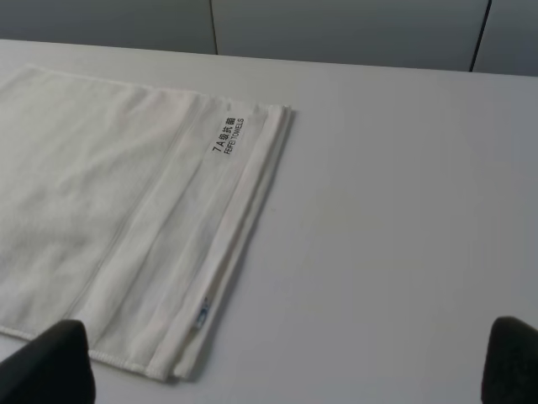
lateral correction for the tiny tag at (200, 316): left
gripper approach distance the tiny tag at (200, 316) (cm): 24.9
